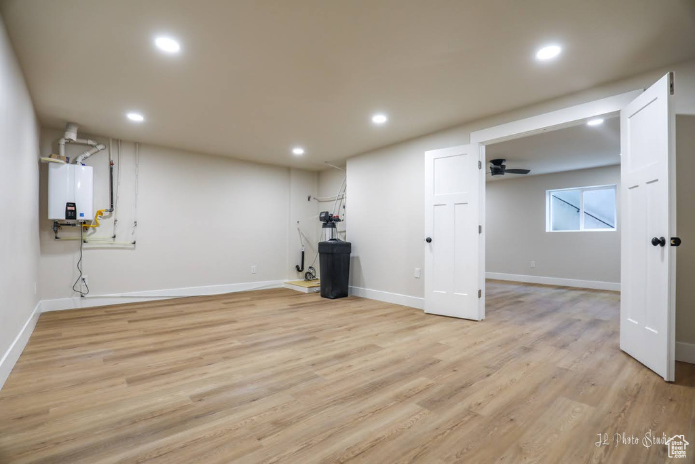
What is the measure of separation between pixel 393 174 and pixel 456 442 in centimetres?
383

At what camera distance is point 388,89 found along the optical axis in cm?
303

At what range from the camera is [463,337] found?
305 cm

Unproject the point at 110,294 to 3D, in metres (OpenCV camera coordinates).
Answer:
(-3.35, 0.88, 4.52)

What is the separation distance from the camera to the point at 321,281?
5152mm

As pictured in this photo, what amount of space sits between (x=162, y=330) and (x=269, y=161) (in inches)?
140

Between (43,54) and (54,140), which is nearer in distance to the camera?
(43,54)

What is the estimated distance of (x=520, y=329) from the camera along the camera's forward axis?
11.0ft

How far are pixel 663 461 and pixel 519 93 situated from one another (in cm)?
292

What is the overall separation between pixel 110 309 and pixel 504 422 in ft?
15.4

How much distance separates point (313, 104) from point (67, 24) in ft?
6.48

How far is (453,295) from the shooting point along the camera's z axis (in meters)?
3.85

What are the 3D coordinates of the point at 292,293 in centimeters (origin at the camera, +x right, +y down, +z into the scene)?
(-97, 107, 560)

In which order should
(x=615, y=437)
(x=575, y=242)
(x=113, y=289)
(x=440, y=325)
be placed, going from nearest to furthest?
(x=615, y=437), (x=440, y=325), (x=113, y=289), (x=575, y=242)

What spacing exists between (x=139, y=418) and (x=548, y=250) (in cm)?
765

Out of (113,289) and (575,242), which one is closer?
(113,289)

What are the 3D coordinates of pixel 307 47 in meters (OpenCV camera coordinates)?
(-0.29, -1.37, 2.37)

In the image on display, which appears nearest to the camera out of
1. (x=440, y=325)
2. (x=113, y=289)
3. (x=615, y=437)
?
(x=615, y=437)

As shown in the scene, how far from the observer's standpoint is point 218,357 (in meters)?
2.54

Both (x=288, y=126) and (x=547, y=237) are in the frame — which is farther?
(x=547, y=237)

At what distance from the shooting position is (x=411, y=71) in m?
2.72

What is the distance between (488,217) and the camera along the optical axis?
8117mm

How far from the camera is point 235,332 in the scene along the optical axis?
322 cm
